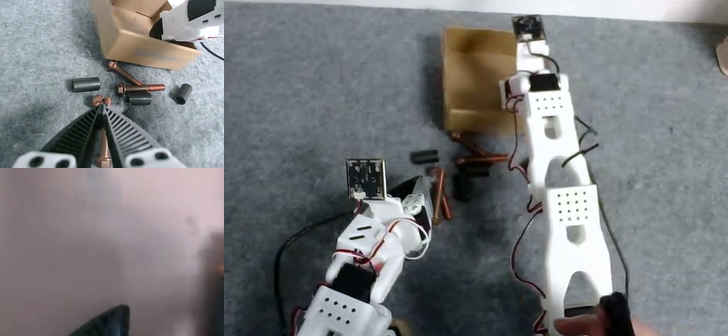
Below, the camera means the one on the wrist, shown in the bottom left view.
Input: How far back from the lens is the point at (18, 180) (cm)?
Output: 14.7 cm
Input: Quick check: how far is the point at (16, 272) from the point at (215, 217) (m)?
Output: 0.082 m
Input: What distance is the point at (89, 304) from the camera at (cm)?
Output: 13.8 cm
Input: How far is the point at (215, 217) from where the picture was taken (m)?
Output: 0.137 m
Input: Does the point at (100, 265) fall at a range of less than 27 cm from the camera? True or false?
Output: true
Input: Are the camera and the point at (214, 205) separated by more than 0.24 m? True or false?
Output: false
